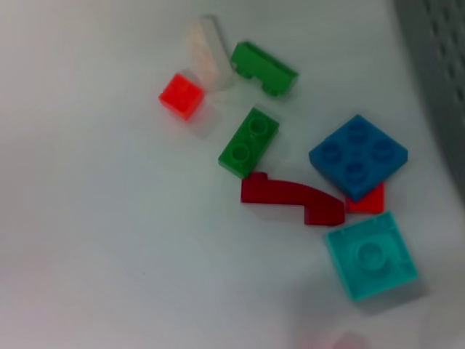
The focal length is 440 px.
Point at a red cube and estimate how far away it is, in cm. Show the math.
Pixel: (182, 97)
Edge pixels: (167, 86), (196, 107)
Apparent size = √((196 - 167)² + (107 - 86)²) = 36 px
Real size ≈ 1.7 cm
Distance from the camera = focal length · real size / apparent size = 440 · 1.7 / 36 = 20.8 cm
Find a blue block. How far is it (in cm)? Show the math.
Pixel: (359, 155)
Edge pixels: (330, 180), (385, 133)
Apparent size = √((385 - 330)² + (180 - 133)²) = 72 px
Real size ≈ 3.3 cm
Distance from the camera = focal length · real size / apparent size = 440 · 3.3 / 72 = 20.2 cm
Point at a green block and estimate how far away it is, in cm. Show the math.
Pixel: (243, 153)
Edge pixels: (231, 171), (267, 116)
Apparent size = √((267 - 231)² + (171 - 116)²) = 66 px
Real size ≈ 3.2 cm
Distance from the camera = focal length · real size / apparent size = 440 · 3.2 / 66 = 21.3 cm
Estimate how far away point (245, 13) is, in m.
0.23
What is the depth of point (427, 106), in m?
0.21
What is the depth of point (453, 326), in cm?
20.4
